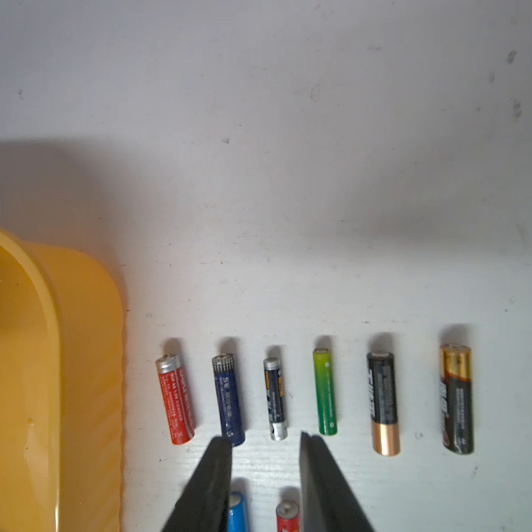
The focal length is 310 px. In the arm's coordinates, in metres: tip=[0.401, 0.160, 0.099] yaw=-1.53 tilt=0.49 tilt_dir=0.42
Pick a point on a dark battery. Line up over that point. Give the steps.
Dark battery: pixel (222, 362)
Spot straight below the gripper: (290, 367)
Gap right in the picture ≈ -0.037 m
Gap up in the picture ≈ 0.004 m
Picture right, in the arm's axes = (cos(yaw), sin(yaw)) = (cos(-1.53), sin(-1.53)) = (0.041, -0.999)
Picture up, in the arm's axes = (-sin(yaw), cos(yaw)) = (0.999, 0.041)
Move = gap right · picture right + gap up · picture up = -0.037 · (0.041, -0.999) + 0.004 · (0.999, 0.041) = (0.002, 0.037) m
New position = tip + move = (0.401, 0.160) + (0.002, 0.037) = (0.403, 0.197) m
Distance to move = √(0.002² + 0.037²) = 0.037 m
Lined up before the move (within 0.02 m)? 0.037 ≥ 0.02, so no
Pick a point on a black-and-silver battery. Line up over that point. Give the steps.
Black-and-silver battery: pixel (272, 364)
Spot straight below the gripper: (290, 367)
Gap right in the picture ≈ -0.010 m
Gap up in the picture ≈ 0.002 m
Picture right, in the arm's axes = (cos(yaw), sin(yaw)) = (cos(-1.53), sin(-1.53)) = (0.041, -0.999)
Picture up, in the arm's axes = (-sin(yaw), cos(yaw)) = (0.999, 0.041)
Move = gap right · picture right + gap up · picture up = -0.010 · (0.041, -0.999) + 0.002 · (0.999, 0.041) = (0.002, 0.010) m
New position = tip + move = (0.401, 0.160) + (0.002, 0.010) = (0.403, 0.170) m
Distance to move = √(0.002² + 0.010²) = 0.010 m
Lined up before the move (within 0.02 m)? 0.010 < 0.02, so yes
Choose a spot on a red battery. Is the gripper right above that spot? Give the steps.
Red battery: pixel (176, 399)
Spot straight below the gripper: (290, 367)
Gap right in the picture ≈ -0.066 m
Gap up in the picture ≈ -0.019 m
Picture right, in the arm's axes = (cos(yaw), sin(yaw)) = (cos(-1.53), sin(-1.53)) = (0.041, -0.999)
Picture up, in the arm's axes = (-sin(yaw), cos(yaw)) = (0.999, 0.041)
Move = gap right · picture right + gap up · picture up = -0.066 · (0.041, -0.999) + (-0.019) · (0.999, 0.041) = (-0.022, 0.065) m
New position = tip + move = (0.401, 0.160) + (-0.022, 0.065) = (0.379, 0.225) m
Distance to move = √((-0.022)² + 0.065²) = 0.069 m
Lined up (within 0.02 m)? 0.069 ≥ 0.02, so no
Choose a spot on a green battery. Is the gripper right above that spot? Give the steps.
Green battery: pixel (322, 354)
Spot straight below the gripper: (290, 367)
Gap right in the picture ≈ 0.017 m
Gap up in the picture ≈ 0.009 m
Picture right, in the arm's axes = (cos(yaw), sin(yaw)) = (cos(-1.53), sin(-1.53)) = (0.041, -0.999)
Picture up, in the arm's axes = (-sin(yaw), cos(yaw)) = (0.999, 0.041)
Move = gap right · picture right + gap up · picture up = 0.017 · (0.041, -0.999) + 0.009 · (0.999, 0.041) = (0.010, -0.017) m
New position = tip + move = (0.401, 0.160) + (0.010, -0.017) = (0.411, 0.143) m
Distance to move = √(0.010² + (-0.017)²) = 0.01972 m
Lined up (within 0.02 m)? 0.01972 < 0.02, so yes
